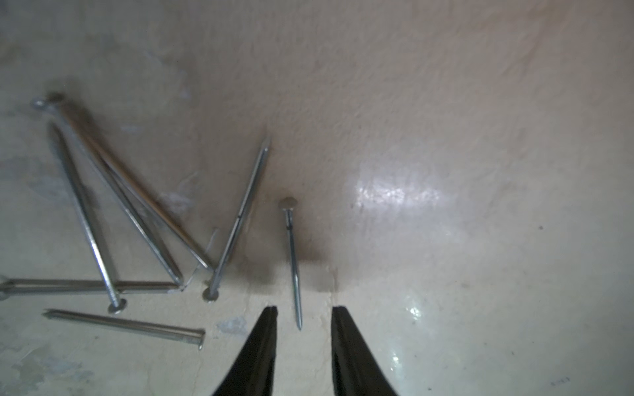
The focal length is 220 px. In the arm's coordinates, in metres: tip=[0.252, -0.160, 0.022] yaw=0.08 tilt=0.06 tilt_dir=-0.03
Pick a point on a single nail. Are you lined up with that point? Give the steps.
Single nail: pixel (292, 261)
Where the gripper would land: (307, 296)
Gap right in the picture: about -0.006 m
Gap up in the picture: about 0.022 m
Picture right, in the arm's axes = (cos(yaw), sin(yaw)) = (cos(0.08), sin(0.08)) = (0.997, 0.080)
Picture up, in the arm's axes = (-sin(yaw), cos(yaw)) = (-0.080, 0.997)
Move = gap right * picture right + gap up * picture up = -0.006 * (0.997, 0.080) + 0.022 * (-0.080, 0.997) = (-0.008, 0.021) m
Goal = tip + move = (0.252, -0.160) + (-0.008, 0.021) = (0.244, -0.139) m
Length of the move = sqrt((-0.008)^2 + 0.021^2) = 0.022 m
Lined up (within 0.02 m)? 0.022 >= 0.02, so no
